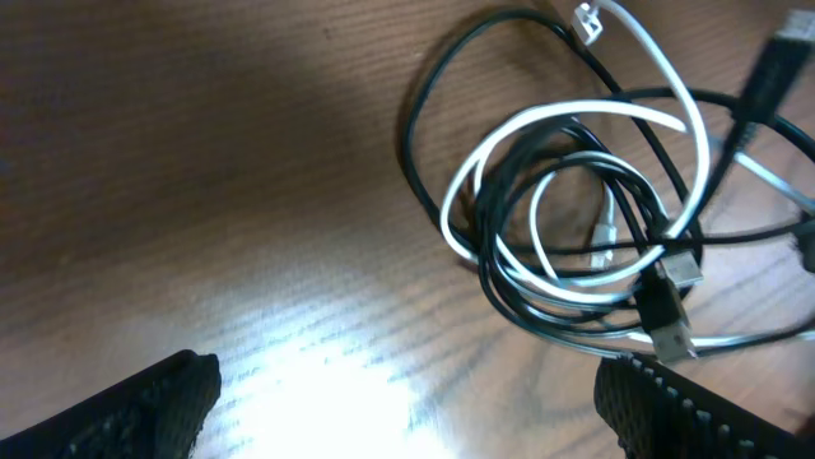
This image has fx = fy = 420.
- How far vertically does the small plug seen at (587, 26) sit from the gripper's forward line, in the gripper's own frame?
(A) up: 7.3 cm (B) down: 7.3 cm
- A
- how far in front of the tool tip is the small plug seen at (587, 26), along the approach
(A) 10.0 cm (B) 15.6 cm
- B
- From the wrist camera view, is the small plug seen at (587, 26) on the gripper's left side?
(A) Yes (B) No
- B
